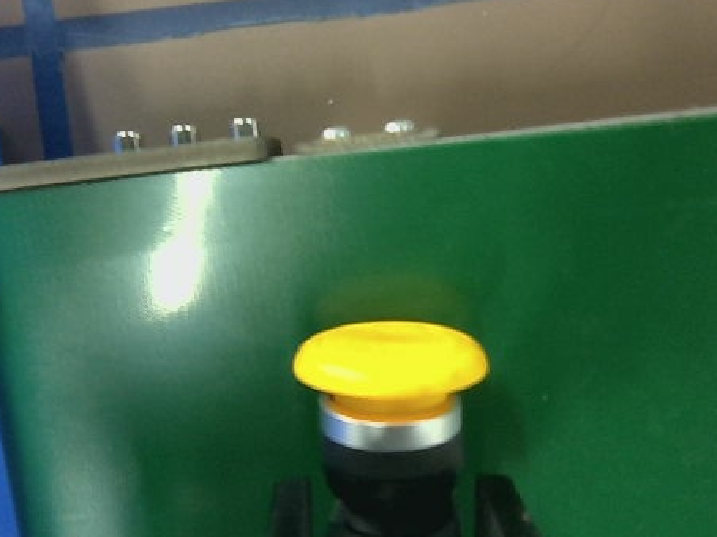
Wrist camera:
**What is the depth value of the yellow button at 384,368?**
14.0 cm.

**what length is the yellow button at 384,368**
3.9 cm.

